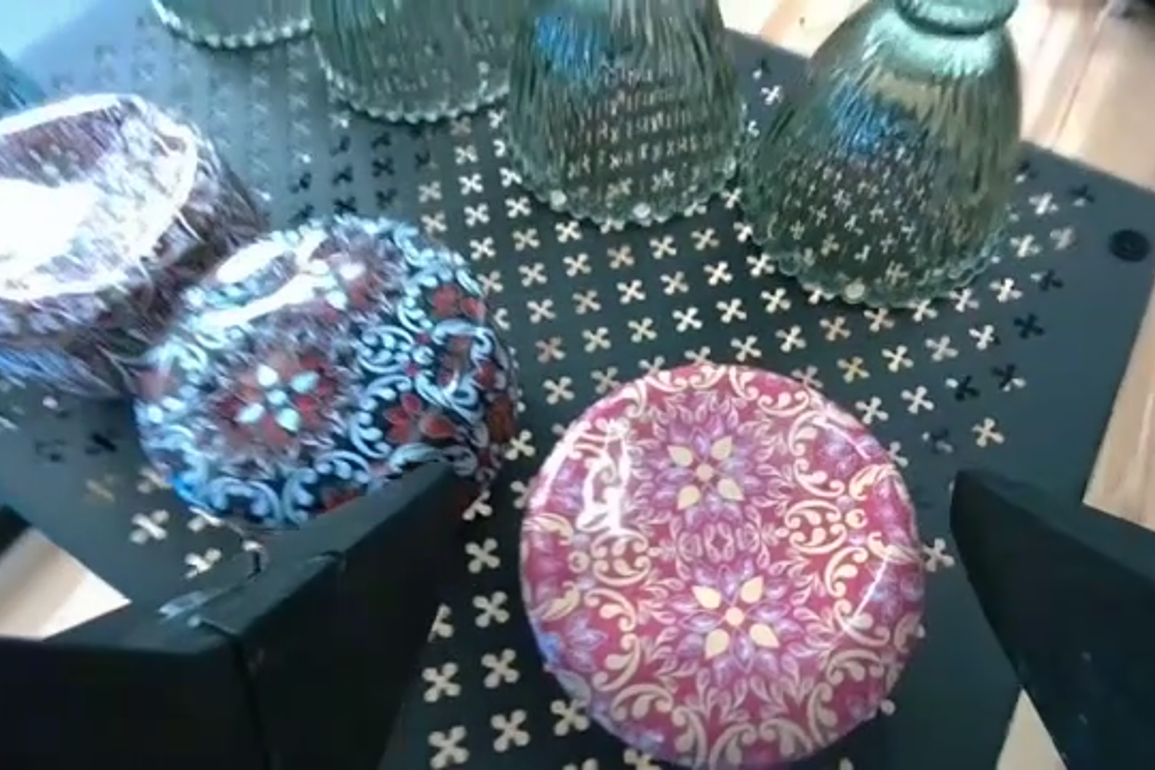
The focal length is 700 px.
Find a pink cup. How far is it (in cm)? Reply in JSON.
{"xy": [717, 559], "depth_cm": 9.8}
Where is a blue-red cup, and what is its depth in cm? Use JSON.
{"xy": [311, 386], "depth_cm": 10.9}
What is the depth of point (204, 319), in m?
0.12
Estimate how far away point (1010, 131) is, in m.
0.15
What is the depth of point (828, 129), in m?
0.15
